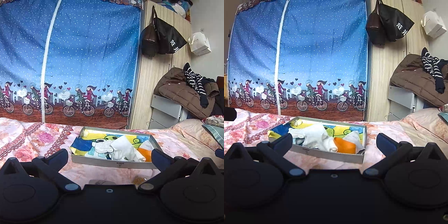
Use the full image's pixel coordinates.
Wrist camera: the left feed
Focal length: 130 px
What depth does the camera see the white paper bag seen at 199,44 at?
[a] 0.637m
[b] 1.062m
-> [b]
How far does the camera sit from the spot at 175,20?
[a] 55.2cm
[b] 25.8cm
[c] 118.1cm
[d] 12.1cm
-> [c]
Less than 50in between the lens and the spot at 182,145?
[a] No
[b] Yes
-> [b]
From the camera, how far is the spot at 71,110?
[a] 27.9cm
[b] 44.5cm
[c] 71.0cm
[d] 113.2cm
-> [d]
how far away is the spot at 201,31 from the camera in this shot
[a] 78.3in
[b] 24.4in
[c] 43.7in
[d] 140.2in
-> [c]
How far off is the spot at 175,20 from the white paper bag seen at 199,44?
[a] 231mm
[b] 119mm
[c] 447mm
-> [c]
